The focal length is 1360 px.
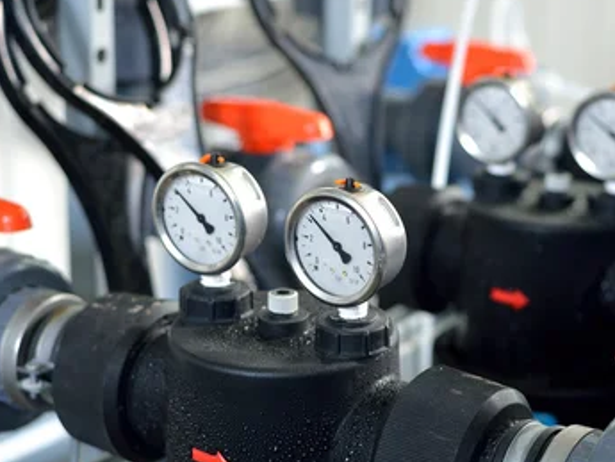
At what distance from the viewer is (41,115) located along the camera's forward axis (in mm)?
1093

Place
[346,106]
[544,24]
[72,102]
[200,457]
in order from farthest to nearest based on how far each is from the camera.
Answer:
1. [544,24]
2. [346,106]
3. [72,102]
4. [200,457]

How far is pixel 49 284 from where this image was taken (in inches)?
39.4

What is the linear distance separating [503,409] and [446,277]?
409 mm

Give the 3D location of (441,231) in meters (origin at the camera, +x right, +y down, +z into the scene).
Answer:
(0.12, 0.00, 1.19)

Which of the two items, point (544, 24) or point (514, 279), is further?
point (544, 24)

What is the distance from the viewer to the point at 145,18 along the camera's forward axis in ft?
4.07

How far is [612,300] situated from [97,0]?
1.63 feet

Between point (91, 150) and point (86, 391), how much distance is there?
0.29 metres

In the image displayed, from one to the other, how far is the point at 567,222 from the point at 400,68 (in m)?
0.73

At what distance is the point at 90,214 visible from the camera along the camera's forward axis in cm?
113

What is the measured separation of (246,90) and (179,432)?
950 mm

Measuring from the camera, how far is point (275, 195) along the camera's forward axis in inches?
47.0

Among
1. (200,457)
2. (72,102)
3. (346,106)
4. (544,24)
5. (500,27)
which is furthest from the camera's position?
(544,24)

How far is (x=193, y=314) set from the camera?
0.85 meters

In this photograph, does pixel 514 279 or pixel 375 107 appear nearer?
pixel 514 279

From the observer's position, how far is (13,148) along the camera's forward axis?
1405 millimetres

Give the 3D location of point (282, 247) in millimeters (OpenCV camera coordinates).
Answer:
(-22, 14, 1211)

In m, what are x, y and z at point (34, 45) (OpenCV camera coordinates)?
(-0.21, -0.15, 1.08)

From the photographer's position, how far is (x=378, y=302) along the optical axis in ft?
4.34

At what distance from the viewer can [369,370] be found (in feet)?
2.65

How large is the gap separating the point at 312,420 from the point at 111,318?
0.18 m

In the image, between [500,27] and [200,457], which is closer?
[200,457]
